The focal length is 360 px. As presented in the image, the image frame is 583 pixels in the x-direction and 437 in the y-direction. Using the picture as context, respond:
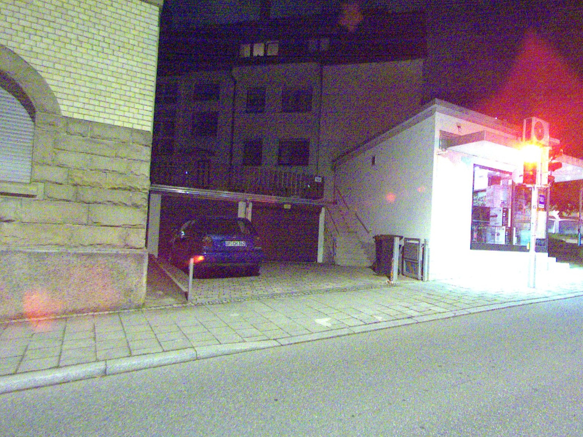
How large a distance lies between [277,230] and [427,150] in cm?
630

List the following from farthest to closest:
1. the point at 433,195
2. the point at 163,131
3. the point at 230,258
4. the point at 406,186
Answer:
the point at 163,131 → the point at 406,186 → the point at 433,195 → the point at 230,258

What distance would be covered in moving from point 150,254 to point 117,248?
5.66 meters

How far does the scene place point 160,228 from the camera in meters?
12.1

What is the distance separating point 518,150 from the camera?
8855mm

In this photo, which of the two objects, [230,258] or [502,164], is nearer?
[230,258]

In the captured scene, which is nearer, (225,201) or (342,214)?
(225,201)

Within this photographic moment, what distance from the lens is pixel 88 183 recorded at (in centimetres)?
542

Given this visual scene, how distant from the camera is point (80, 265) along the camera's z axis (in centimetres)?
533

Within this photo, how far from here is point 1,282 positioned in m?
4.94

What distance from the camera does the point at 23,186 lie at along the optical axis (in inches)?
198

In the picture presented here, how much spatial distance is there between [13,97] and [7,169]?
959 millimetres

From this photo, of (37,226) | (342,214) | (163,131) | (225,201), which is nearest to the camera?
(37,226)

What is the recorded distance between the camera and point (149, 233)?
12.0m

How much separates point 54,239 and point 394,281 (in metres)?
6.37

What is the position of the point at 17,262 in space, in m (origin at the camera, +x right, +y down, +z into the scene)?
(-3.60, 0.56, 4.99)

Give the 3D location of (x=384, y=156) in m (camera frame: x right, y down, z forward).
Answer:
(2.97, -1.87, 11.35)

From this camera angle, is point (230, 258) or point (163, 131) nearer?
point (230, 258)

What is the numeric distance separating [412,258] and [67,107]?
7.60m

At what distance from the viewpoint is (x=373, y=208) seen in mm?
12020

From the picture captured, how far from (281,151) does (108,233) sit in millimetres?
14967

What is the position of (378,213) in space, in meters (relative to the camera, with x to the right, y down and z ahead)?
(2.84, -0.14, 11.64)

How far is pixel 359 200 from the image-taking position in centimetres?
1331
